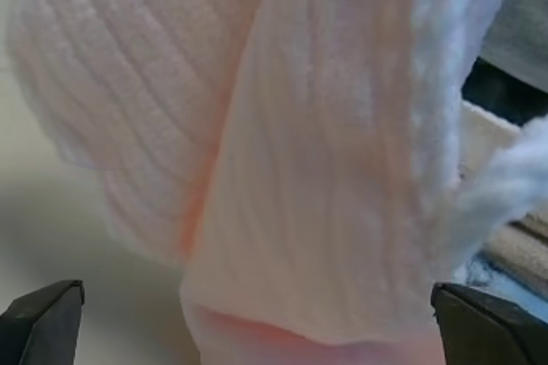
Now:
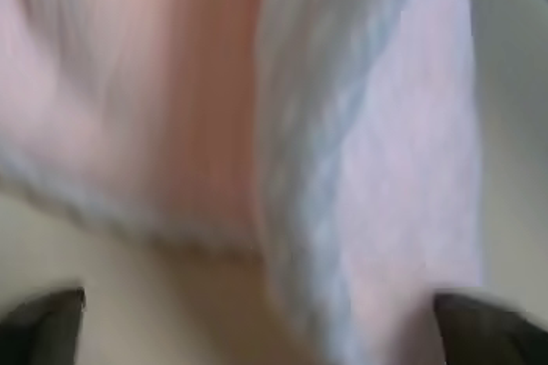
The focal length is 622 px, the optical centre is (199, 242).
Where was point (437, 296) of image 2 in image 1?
on the gripper
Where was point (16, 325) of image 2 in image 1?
on the gripper
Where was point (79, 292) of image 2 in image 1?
on the gripper
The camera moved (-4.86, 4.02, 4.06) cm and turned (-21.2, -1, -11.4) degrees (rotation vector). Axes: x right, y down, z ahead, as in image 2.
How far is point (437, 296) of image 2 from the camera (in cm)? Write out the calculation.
In image 1: it moves with the camera, so can't triangulate
Estimated depth ≈ 11.6 cm
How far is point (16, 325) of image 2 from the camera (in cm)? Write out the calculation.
In image 1: it moves with the camera, so can't triangulate
Estimated depth ≈ 9.7 cm
